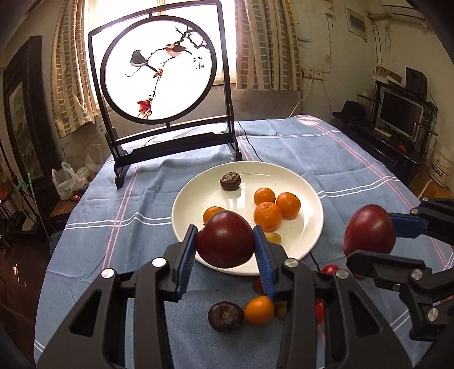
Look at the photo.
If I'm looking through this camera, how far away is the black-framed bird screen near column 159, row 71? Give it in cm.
That's 33.9 centimetres.
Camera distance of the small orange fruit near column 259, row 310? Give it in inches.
It's 6.1 inches away.
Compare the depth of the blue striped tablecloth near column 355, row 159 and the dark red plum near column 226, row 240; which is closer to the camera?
That's the dark red plum.
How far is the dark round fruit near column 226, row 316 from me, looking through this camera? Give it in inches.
Roughly 6.3 inches from the viewpoint.
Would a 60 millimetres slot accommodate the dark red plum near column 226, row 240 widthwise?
Yes
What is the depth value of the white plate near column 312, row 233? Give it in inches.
About 9.2 inches.
